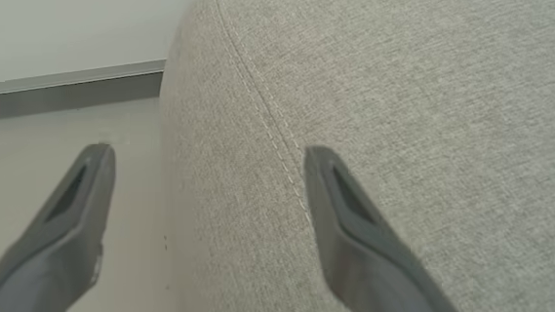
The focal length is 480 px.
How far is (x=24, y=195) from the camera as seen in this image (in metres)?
0.58

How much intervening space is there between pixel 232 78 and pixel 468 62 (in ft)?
0.36

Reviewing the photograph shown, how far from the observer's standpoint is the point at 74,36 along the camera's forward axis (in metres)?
0.60

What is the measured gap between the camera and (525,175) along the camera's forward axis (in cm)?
17.2

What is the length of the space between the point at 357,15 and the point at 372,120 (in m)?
0.07

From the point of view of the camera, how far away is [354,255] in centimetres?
8.5

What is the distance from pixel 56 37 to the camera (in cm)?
59.3

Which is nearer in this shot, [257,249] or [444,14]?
[257,249]

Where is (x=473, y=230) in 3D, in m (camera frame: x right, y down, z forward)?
(0.061, 0.024, 0.161)

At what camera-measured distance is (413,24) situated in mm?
236

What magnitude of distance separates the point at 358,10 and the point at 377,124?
0.265 ft

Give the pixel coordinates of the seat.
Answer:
(542, 161)

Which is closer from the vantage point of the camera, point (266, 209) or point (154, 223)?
point (266, 209)

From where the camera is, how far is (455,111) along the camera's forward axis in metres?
0.20

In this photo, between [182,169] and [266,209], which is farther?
[182,169]

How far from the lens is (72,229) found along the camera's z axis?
8.0cm

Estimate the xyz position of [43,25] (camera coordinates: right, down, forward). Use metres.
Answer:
(-0.302, -0.171, 0.576)

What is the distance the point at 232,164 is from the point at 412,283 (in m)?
0.16
